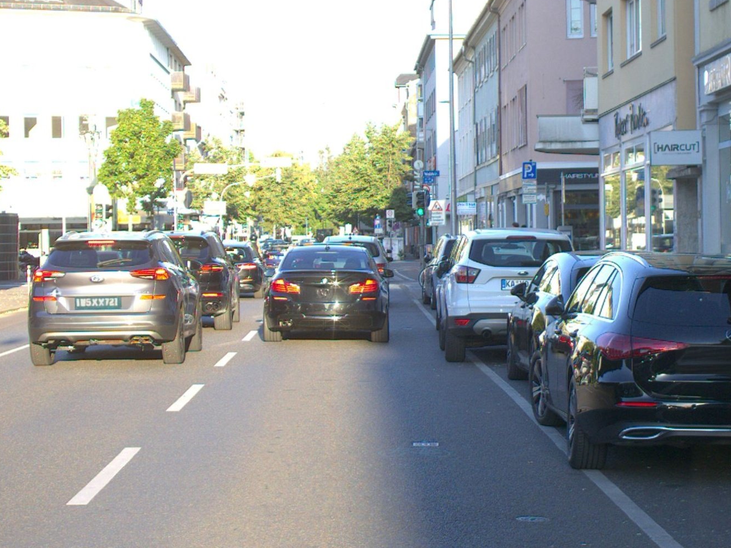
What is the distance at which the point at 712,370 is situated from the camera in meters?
11.7

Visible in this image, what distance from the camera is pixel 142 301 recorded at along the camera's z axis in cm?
2270

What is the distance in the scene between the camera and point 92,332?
2263 centimetres

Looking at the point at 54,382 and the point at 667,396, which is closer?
the point at 667,396

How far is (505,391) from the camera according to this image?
19.0 m

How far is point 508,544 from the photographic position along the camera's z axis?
9798 mm

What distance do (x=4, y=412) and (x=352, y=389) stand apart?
156 inches

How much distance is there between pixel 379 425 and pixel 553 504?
4.61 m

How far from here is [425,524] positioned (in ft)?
34.5

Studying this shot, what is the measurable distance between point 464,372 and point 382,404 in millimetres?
3874

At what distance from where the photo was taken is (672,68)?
1499 inches

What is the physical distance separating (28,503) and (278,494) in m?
1.51

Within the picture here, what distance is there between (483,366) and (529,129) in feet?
166

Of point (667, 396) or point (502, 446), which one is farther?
point (502, 446)

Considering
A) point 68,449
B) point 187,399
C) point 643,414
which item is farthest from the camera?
point 187,399

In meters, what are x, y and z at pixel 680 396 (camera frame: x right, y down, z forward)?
(1.95, 0.75, 11.69)

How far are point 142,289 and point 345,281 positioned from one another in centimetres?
530

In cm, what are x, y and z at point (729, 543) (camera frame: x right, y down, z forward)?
(189, 140, 986)

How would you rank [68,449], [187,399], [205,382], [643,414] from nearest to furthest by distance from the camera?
[643,414]
[68,449]
[187,399]
[205,382]

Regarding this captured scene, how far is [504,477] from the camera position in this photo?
12.3 m

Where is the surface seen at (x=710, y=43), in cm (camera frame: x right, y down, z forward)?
(652, -435, 3574)

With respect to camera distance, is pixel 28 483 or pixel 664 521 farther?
pixel 28 483

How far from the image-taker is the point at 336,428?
1550 centimetres
